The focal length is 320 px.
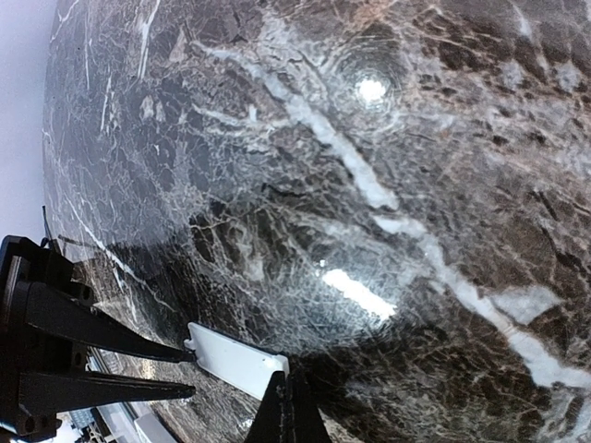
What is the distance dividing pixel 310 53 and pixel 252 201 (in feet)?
0.15

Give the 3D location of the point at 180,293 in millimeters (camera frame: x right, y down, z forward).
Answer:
(-49, 32, 137)

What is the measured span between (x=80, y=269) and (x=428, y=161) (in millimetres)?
372

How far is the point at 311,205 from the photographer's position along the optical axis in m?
0.08

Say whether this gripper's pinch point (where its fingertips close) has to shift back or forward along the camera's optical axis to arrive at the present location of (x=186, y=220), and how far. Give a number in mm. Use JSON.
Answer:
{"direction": "forward", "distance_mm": 28}

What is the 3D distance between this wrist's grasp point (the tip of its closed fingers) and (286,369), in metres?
0.004

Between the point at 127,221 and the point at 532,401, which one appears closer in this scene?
the point at 532,401

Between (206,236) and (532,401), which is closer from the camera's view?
(532,401)

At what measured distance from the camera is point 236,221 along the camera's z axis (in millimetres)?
100

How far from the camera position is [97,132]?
190mm

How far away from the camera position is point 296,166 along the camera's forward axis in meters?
0.08

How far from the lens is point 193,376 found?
5.85 inches

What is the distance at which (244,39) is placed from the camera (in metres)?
0.09

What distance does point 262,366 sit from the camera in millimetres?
104

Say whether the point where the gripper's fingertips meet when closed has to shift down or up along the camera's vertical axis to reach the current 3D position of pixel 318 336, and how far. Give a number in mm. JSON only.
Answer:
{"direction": "up", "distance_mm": 19}

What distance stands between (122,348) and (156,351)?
16 millimetres

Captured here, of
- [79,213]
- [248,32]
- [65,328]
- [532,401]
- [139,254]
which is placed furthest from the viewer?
[79,213]

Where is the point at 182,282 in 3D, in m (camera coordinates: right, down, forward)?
(-0.046, 0.027, 0.134)

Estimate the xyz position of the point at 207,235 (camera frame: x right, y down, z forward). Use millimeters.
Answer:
(-29, 5, 113)

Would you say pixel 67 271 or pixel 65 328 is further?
pixel 67 271

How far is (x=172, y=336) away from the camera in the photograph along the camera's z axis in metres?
0.15

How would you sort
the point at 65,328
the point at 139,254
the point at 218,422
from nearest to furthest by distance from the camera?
the point at 65,328 → the point at 218,422 → the point at 139,254

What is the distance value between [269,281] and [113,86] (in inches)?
6.16

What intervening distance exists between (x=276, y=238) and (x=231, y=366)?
64 millimetres

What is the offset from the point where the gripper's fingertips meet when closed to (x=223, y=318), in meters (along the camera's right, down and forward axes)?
(-0.025, -0.015, 0.023)

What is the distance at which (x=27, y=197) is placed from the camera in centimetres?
51.6

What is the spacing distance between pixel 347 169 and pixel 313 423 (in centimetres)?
6.0
